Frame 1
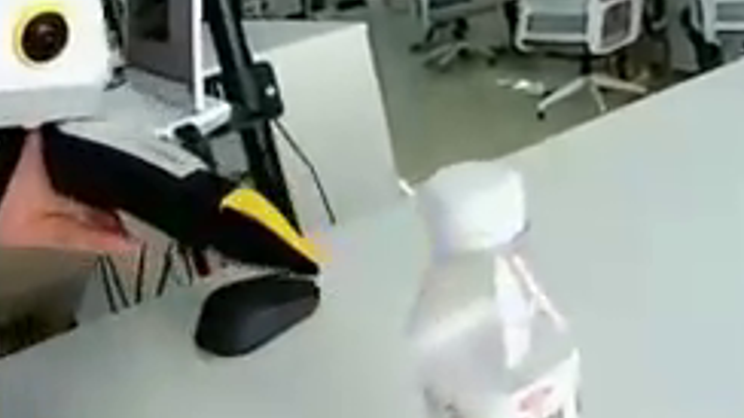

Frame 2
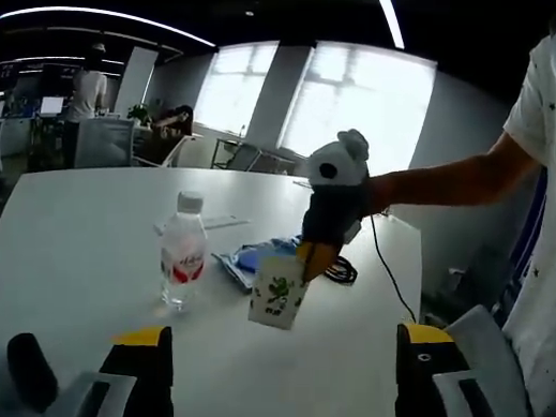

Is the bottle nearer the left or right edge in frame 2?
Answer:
Left.
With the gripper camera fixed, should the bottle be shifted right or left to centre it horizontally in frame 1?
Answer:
Left.
